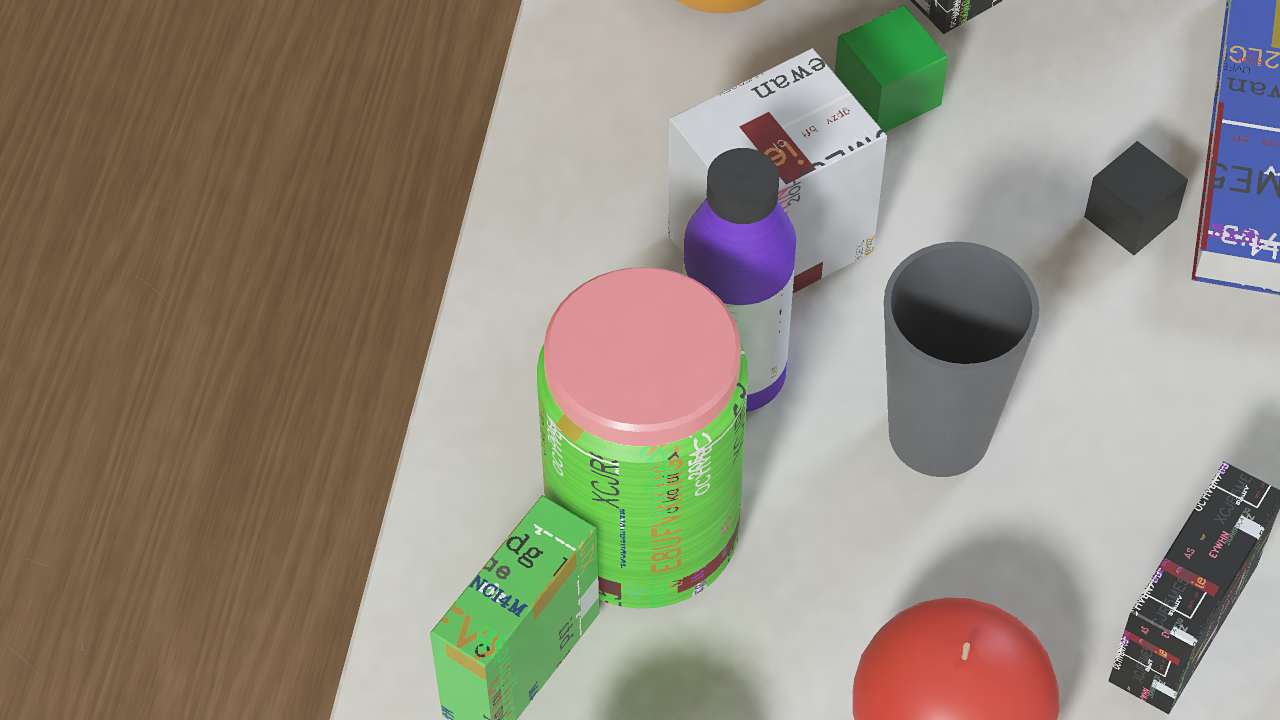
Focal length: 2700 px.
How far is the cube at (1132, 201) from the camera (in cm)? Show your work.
True size ~ 4.3 cm
Endpoints: (1107, 233), (1164, 161)
Apparent size = sqrt((1164 - 1107)**2 + (233 - 161)**2) = 92 px
Distance = focal length * true size / apparent size = 2700 * 4.3 / 92 = 126.2 cm
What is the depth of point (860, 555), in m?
1.189
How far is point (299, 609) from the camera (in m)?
2.003
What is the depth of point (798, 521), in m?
1.198
